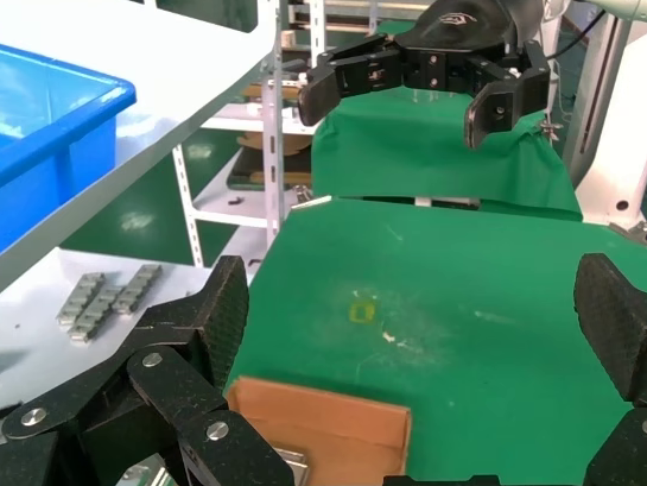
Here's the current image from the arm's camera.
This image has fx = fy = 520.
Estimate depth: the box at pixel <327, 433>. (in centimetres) Approx. 52.1 centimetres
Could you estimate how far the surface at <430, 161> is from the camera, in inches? Approx. 52.3 inches
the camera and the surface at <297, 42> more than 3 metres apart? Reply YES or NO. NO
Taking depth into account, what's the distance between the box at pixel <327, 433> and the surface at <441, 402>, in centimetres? Approx. 13.0 centimetres
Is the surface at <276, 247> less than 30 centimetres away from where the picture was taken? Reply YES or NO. NO
